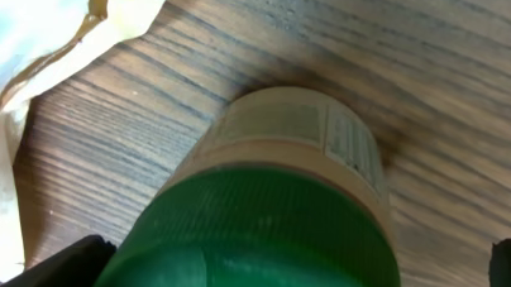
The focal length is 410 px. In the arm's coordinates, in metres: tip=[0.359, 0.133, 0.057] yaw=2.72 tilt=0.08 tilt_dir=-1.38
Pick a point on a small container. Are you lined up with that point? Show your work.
Small container: at (256, 256)
Where the gripper would land: (311, 258)
Error right in the picture ≈ -0.009 m
Error up in the picture ≈ 0.017 m
Picture right, in the arm's axes = (cos(yaw), sin(yaw)) = (cos(2.72), sin(2.72)) = (-0.912, 0.409)
Picture up, in the arm's axes = (-sin(yaw), cos(yaw)) = (-0.409, -0.912)
Move = error right × picture right + error up × picture up = -0.009 × (-0.912, 0.409) + 0.017 × (-0.409, -0.912) = (0.001, -0.019) m
New position = tip + move = (0.359, 0.133) + (0.001, -0.019) = (0.360, 0.114) m
Length of the move = √(0.001² + (-0.019)²) = 0.019 m
Lined up (within 0.02 m)? 0.019 < 0.02, so yes
